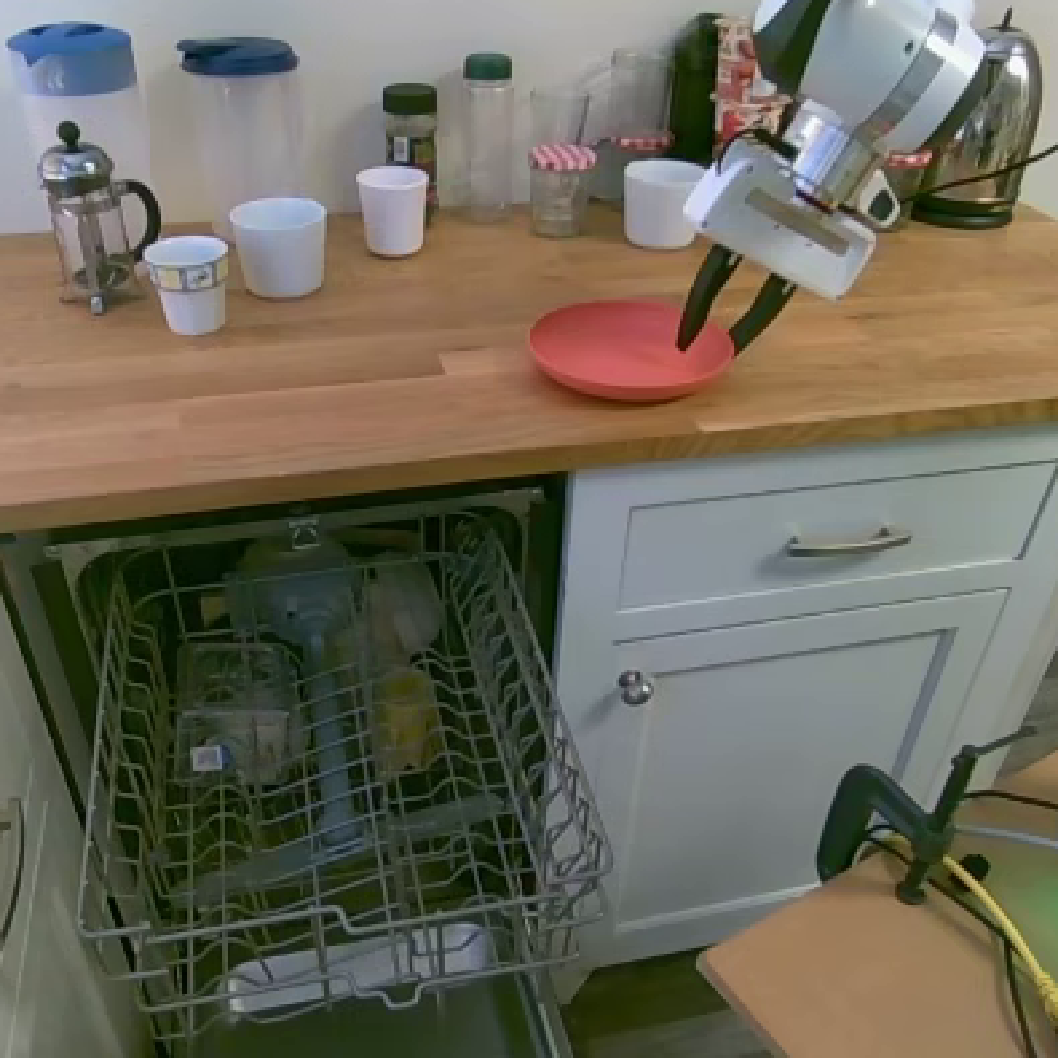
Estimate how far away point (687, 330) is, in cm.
97.9
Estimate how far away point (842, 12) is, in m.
0.749
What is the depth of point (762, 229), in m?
0.922
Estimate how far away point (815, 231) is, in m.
0.946
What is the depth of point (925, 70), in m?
0.767
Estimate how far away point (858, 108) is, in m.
0.798
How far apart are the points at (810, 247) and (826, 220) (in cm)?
2.5
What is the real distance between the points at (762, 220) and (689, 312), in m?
0.100
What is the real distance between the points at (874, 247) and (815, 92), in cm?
21.0
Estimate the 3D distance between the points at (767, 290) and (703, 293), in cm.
7.6
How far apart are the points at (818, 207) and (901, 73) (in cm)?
15.1
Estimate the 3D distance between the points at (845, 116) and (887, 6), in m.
0.079
